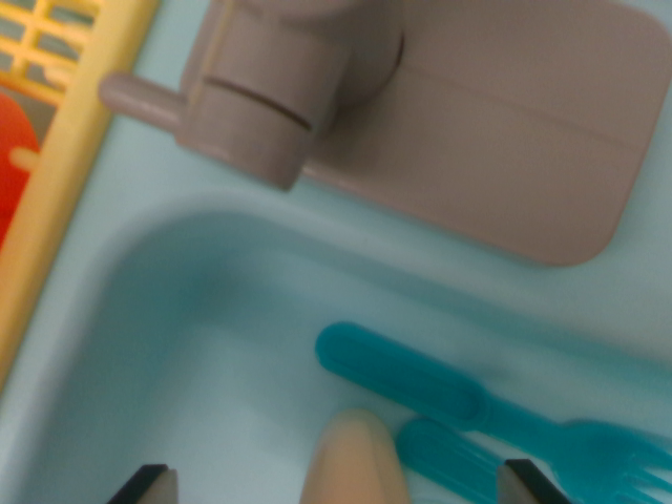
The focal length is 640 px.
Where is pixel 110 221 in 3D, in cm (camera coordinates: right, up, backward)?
(-4.7, 0.8, -13.3)

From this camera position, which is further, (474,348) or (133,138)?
(474,348)

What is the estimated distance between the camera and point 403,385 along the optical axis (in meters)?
0.189

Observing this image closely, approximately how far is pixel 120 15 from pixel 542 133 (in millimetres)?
85

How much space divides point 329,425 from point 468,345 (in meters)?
0.047

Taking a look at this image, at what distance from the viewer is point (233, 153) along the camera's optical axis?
84 mm

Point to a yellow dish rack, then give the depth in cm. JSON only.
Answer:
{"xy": [64, 135], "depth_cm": 12.9}

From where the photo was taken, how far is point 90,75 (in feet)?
0.423

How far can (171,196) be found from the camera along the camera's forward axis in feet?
0.440

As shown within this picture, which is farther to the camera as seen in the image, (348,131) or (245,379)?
(245,379)

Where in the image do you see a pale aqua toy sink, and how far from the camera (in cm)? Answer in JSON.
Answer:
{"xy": [158, 315], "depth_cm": 16.7}

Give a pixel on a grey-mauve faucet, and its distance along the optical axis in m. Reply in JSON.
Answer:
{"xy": [268, 95], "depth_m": 0.083}

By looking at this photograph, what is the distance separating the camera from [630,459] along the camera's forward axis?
0.182 meters

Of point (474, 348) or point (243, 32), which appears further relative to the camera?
point (474, 348)

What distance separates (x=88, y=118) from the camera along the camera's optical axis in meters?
0.129

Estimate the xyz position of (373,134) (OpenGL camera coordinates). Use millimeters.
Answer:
(6, 22, -116)

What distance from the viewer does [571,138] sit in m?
0.114

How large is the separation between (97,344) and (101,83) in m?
0.069

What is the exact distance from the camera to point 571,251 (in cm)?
11.5

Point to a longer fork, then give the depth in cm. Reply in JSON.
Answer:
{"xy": [462, 399], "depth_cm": 18.7}

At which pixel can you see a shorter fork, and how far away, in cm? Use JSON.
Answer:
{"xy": [452, 460], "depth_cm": 18.6}
